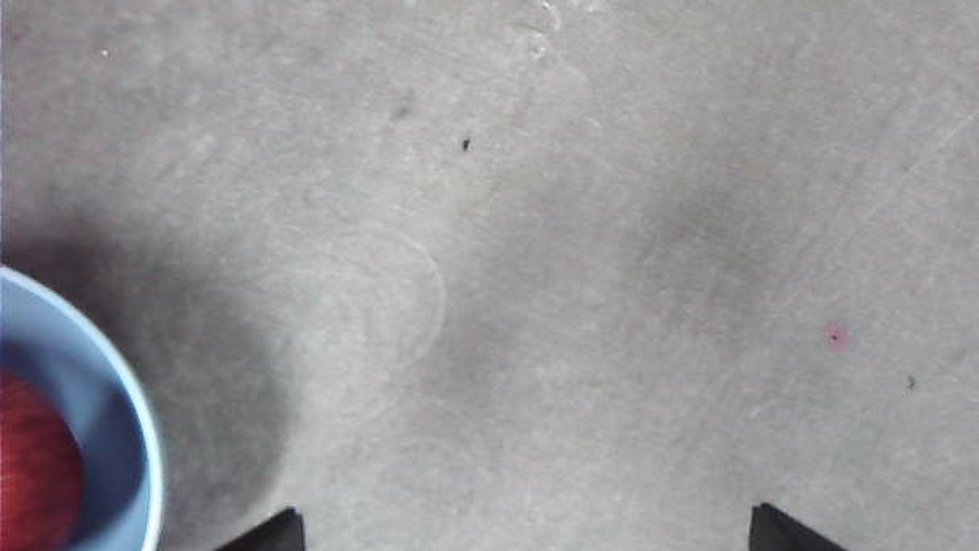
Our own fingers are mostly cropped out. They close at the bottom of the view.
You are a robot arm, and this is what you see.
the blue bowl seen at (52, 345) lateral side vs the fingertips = left
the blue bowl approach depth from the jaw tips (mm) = 94
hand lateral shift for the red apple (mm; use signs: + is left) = 125
